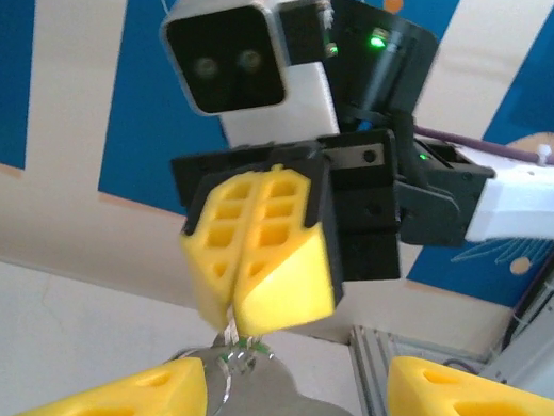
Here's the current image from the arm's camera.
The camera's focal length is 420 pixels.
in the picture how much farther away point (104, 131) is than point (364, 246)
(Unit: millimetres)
443mm.

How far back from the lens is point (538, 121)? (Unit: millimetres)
622mm.

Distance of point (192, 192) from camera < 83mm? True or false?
False.

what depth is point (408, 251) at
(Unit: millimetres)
717mm.

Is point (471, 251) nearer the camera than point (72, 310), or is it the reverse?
Point (72, 310).

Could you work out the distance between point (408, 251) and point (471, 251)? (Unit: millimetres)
112mm.

